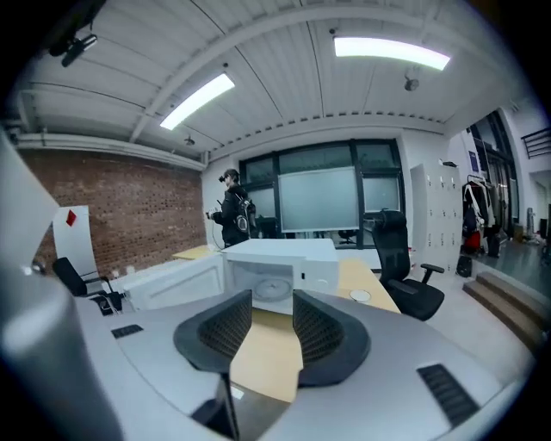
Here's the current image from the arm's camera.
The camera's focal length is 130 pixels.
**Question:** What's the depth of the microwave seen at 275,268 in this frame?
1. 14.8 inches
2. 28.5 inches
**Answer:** 2.

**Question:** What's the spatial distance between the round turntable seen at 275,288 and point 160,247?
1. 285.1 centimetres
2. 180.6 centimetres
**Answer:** 1.

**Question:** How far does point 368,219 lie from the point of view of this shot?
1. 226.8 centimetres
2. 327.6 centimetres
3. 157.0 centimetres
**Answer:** 1.

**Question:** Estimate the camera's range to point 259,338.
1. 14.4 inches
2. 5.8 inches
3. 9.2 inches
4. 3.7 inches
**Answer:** 1.

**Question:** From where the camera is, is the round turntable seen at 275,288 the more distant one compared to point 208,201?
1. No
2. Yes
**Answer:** 1.

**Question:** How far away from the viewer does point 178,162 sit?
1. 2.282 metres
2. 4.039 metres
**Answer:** 1.

